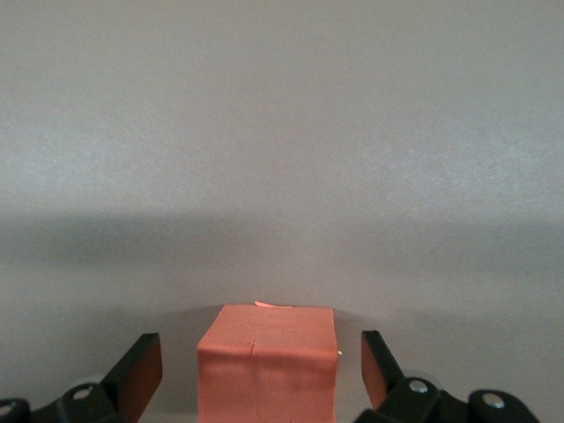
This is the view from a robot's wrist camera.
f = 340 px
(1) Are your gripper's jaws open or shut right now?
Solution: My gripper's jaws are open.
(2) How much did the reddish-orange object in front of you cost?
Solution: I can't tell what it cost from a photo.
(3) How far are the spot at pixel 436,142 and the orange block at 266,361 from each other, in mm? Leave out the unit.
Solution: 148
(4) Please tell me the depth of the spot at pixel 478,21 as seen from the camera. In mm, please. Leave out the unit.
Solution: 190
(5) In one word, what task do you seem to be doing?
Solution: Grasping
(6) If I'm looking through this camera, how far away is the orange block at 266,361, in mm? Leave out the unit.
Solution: 144
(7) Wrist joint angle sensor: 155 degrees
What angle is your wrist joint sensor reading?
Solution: My wrist joint sensor reads 155 degrees.
